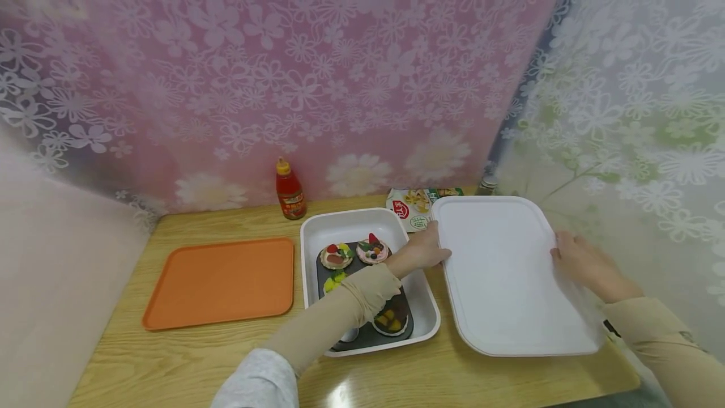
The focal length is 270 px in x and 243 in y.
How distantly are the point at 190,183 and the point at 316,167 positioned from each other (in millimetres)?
324

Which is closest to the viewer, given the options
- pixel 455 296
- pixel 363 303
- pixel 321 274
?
pixel 363 303

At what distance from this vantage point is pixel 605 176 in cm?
52.6

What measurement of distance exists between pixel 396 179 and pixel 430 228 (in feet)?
1.086

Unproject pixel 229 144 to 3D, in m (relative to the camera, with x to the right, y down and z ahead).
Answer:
(-0.278, -0.145, 0.600)

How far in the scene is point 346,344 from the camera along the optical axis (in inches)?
20.05

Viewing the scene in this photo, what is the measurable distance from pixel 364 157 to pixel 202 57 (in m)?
0.403

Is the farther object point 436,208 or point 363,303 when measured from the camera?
point 436,208

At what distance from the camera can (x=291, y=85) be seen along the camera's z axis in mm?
519

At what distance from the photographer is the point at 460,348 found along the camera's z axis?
519 mm

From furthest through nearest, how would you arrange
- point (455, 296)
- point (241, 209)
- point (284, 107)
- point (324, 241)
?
point (241, 209), point (324, 241), point (284, 107), point (455, 296)

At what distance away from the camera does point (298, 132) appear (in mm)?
602

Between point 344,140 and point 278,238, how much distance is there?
0.331 m

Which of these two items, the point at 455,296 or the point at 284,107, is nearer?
the point at 455,296

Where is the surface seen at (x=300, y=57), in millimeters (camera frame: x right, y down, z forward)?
(-97, -289, 483)

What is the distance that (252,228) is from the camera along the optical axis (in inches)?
29.78

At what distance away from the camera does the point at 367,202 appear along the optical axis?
2.717ft

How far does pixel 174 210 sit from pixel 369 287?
669 millimetres

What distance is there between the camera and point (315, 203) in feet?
2.665

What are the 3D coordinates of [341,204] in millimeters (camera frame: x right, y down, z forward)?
(-41, 2, 822)

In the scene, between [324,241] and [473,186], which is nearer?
[324,241]

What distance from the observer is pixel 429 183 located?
845 mm

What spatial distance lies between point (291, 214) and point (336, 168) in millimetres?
192
